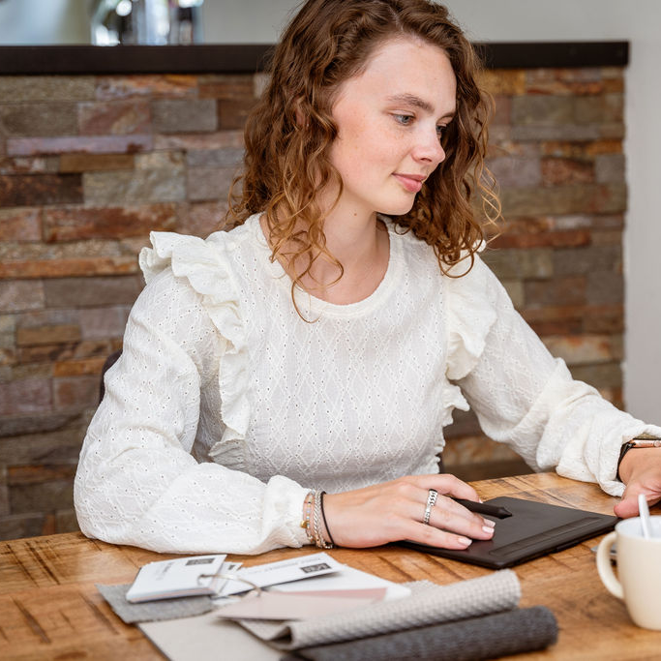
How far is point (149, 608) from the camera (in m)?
0.938
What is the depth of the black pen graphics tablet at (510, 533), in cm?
112.4
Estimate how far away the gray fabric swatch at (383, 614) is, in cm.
85.1
